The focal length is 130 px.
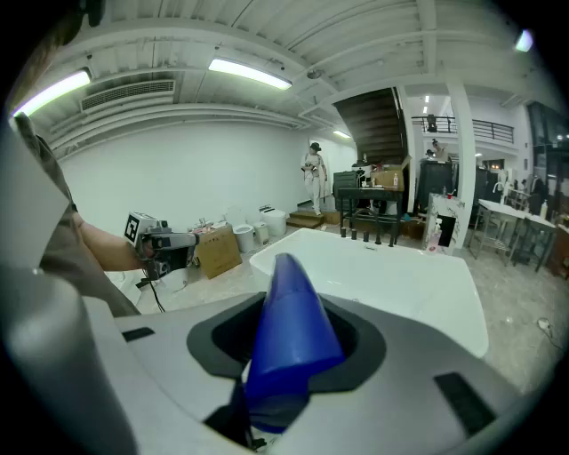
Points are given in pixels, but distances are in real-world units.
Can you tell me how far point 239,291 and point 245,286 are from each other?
0.343 feet

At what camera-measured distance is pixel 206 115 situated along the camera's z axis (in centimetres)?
179.0

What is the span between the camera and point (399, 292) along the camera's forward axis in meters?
0.784

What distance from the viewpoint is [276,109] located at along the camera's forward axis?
7.540 feet

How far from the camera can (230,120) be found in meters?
2.064

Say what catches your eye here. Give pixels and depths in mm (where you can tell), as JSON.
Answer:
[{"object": "bathtub", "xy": [400, 284], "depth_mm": 783}, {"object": "blue bottle", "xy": [290, 334]}]

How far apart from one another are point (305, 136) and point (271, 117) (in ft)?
5.049

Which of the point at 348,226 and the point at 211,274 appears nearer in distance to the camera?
the point at 211,274

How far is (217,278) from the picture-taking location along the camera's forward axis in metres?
1.677

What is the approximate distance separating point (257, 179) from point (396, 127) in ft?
11.430

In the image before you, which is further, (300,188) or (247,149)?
(300,188)

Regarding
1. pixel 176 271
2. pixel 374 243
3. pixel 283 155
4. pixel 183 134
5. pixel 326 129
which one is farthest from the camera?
pixel 326 129

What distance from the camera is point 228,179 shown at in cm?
239.6

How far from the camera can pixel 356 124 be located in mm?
2606

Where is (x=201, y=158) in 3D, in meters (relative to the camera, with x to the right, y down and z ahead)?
(-1.508, -1.205, 1.968)

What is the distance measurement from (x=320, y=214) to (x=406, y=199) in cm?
184.4

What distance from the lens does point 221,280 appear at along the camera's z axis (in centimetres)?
164.4

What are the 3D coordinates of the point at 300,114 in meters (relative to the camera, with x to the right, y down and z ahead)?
(0.299, -2.525, 2.467)
